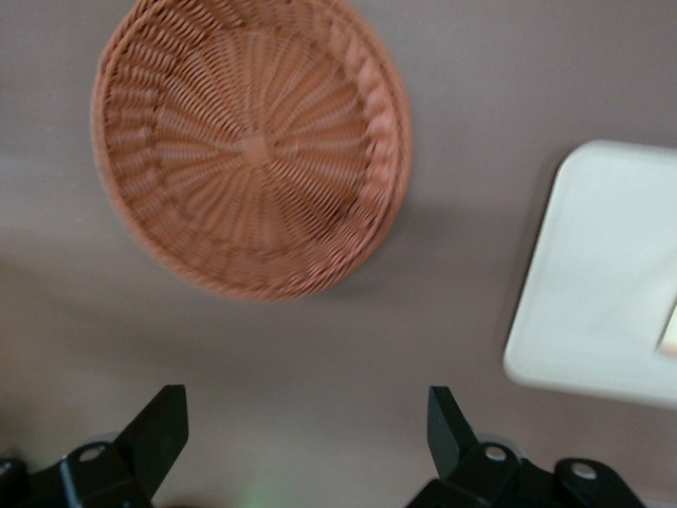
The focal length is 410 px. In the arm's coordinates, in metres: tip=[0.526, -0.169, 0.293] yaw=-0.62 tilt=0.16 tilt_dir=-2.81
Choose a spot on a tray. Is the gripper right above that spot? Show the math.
Tray: pixel (592, 275)
Where the gripper would land: (350, 237)
Offset right in the picture ≈ 0.254 m
Offset up in the picture ≈ -0.049 m
Picture right, in the arm's axes = (cos(yaw), sin(yaw)) = (cos(-0.62), sin(-0.62)) = (0.814, -0.581)
Picture up, in the arm's axes = (-sin(yaw), cos(yaw)) = (0.581, 0.814)
Move = offset right × picture right + offset up × picture up = 0.254 × (0.814, -0.581) + (-0.049) × (0.581, 0.814) = (0.178, -0.187) m
New position = tip + move = (0.526, -0.169) + (0.178, -0.187) = (0.704, -0.356) m
Distance to move = √(0.178² + (-0.187)²) = 0.258 m
Lined up (within 0.02 m)? 0.258 ≥ 0.02, so no
